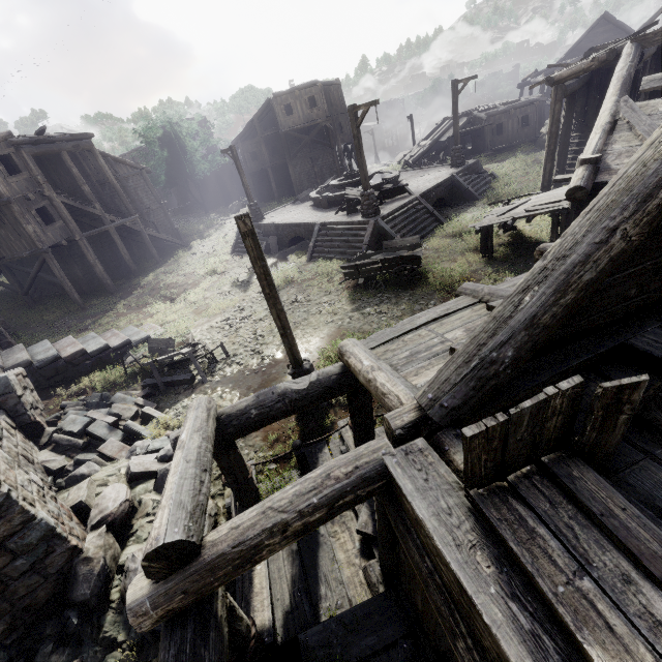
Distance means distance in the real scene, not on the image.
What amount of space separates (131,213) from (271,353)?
68.7ft

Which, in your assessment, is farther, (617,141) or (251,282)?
(251,282)

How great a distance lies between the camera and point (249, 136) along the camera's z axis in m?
39.7

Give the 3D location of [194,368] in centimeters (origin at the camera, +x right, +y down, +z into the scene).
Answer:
(-465, 129, 1131)

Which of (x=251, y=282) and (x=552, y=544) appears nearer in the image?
(x=552, y=544)

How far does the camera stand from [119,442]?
8.41 meters

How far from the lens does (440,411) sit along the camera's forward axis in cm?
271

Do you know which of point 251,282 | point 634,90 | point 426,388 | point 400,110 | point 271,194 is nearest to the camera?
point 426,388

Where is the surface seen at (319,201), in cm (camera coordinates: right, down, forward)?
(-77, -835, 2130)

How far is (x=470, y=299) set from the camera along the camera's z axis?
519 centimetres

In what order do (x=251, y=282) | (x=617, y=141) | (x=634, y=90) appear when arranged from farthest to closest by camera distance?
(x=251, y=282)
(x=634, y=90)
(x=617, y=141)

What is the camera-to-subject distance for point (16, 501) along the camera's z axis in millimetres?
4449

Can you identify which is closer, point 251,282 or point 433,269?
point 433,269

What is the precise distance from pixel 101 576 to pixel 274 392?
3863 mm

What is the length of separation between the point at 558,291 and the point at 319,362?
25.6ft

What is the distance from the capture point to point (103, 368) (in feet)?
42.6

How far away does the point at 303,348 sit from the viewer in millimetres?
10805

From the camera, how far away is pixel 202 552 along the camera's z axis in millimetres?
2621

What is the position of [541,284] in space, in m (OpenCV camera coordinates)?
(1.61, -0.35, 2.54)

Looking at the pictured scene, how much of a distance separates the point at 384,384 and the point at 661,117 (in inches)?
480

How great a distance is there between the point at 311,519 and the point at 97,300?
79.8ft

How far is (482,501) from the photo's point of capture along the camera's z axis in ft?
6.78

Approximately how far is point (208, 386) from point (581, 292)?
9844 mm
